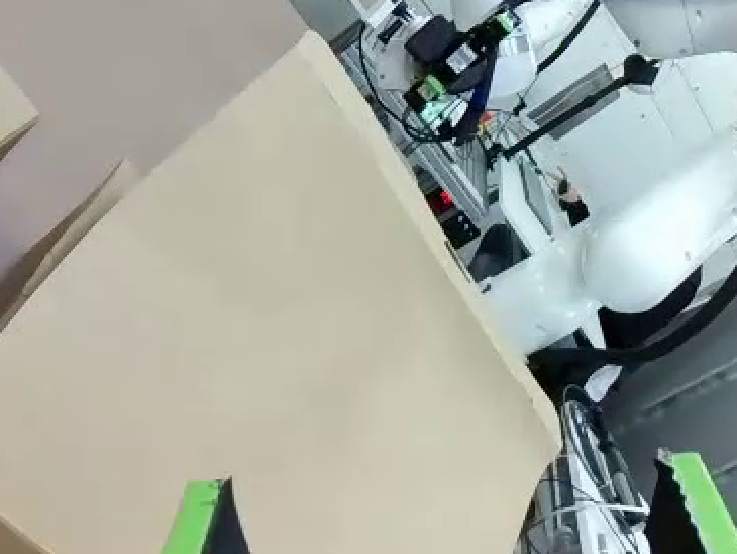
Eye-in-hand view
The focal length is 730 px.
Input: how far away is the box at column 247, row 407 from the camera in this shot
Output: The depth is 9.6 in.
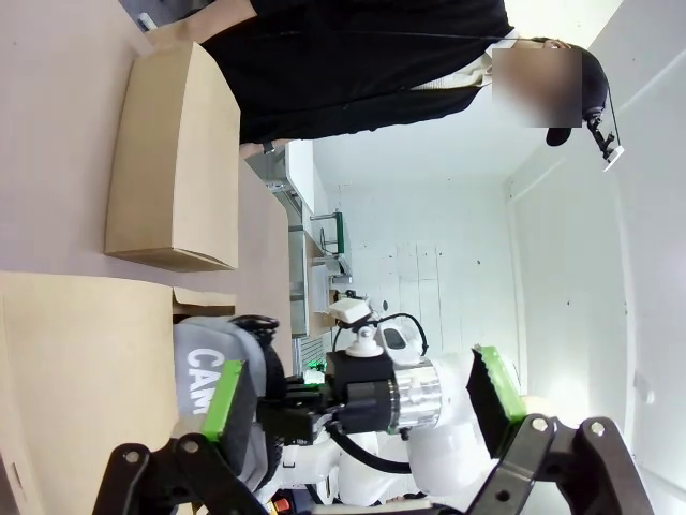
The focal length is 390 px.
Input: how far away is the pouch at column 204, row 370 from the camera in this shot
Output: The depth is 14.1 in.
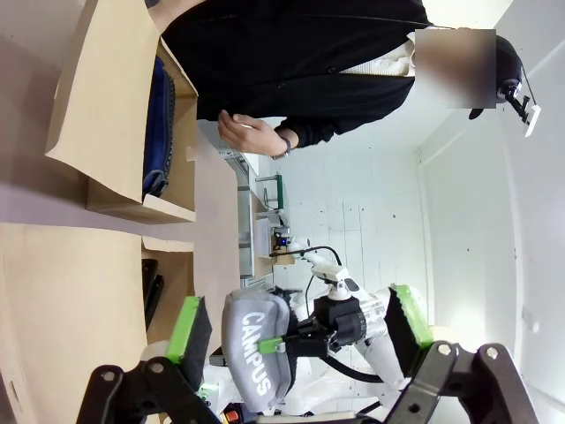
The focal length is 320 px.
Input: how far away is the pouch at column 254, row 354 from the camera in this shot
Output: The depth is 18.0 in.
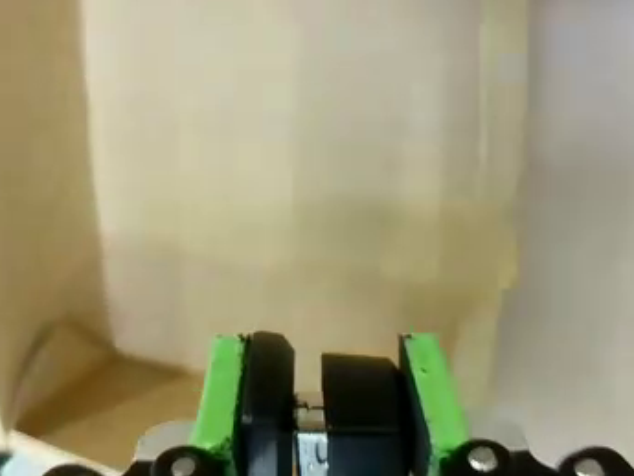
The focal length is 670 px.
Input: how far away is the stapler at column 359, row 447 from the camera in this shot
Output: The depth is 4.8 in.
